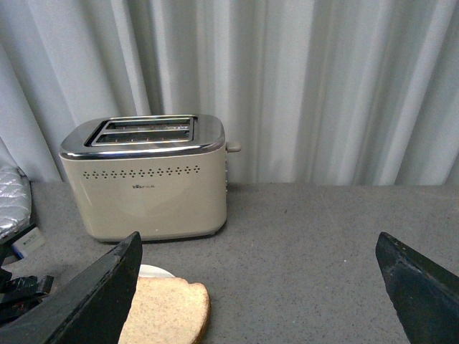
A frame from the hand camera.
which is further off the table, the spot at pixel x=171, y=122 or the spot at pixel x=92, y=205 the spot at pixel x=171, y=122
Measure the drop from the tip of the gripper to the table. 28.3 centimeters
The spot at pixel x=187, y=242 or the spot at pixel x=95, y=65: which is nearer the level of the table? the spot at pixel x=187, y=242
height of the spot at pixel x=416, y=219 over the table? 0.0 centimeters
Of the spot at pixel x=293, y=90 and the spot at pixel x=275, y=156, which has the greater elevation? the spot at pixel x=293, y=90
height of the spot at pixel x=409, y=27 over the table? 32.4 centimeters
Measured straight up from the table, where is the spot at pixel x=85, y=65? 26.7 centimeters
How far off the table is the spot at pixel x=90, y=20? 34.1 centimeters
